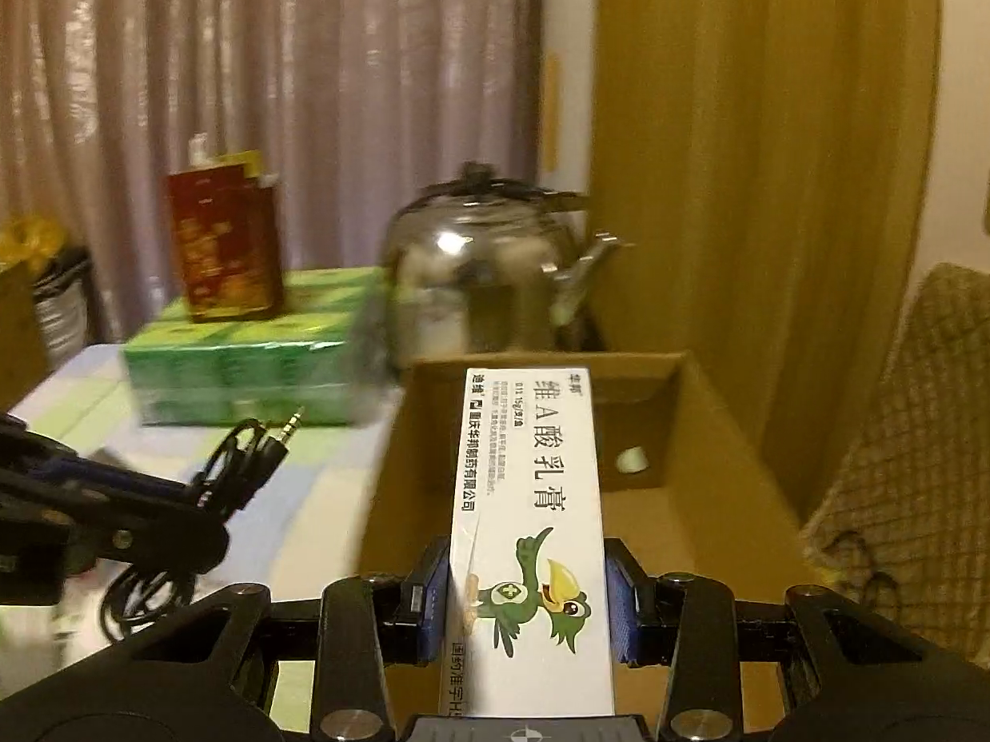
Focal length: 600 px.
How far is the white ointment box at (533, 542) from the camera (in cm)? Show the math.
True size ≈ 3.5 cm
Opposite edges: (450, 542), (603, 542)
Size in the image = 603 - 450 = 153 px
Distance = focal length × true size / size in the image = 600 × 3.5 / 153 = 13.7 cm
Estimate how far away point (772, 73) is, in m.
0.63
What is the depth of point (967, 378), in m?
0.58
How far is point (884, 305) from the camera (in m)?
0.79
